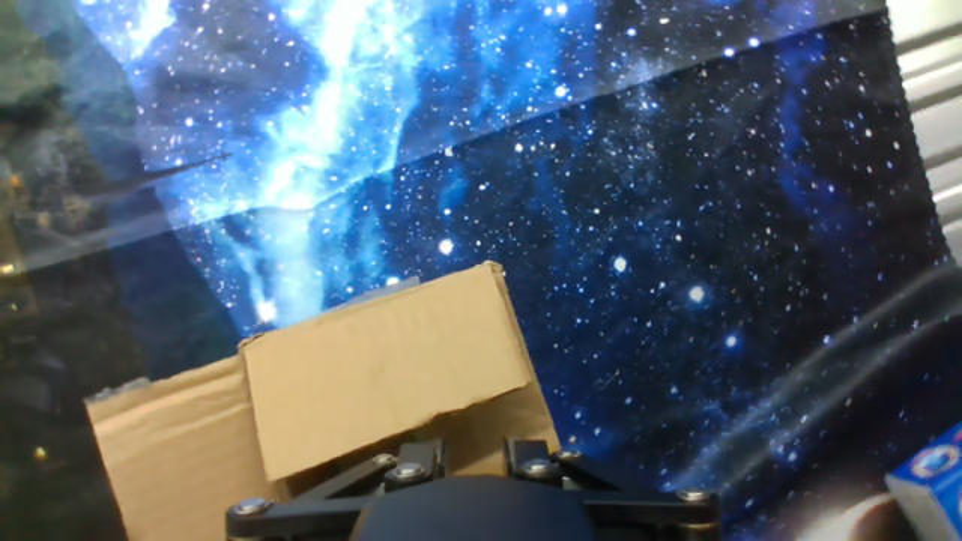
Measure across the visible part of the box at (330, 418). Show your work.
True size ≈ 15.7 cm
Edges: (113, 487), (526, 357)
Apparent size = √((526 − 113)² + (487 − 357)²) = 433 px
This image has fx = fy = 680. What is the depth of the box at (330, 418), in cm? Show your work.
Distance from the camera = focal length × true size ÷ apparent size = 680 × 15.7 ÷ 433 = 24.7 cm
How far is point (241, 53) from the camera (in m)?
0.412
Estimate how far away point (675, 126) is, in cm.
43.8
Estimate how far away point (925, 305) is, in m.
0.450
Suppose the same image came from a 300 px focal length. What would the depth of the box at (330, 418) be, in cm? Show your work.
Distance from the camera = focal length × true size ÷ apparent size = 300 × 15.7 ÷ 433 = 10.9 cm
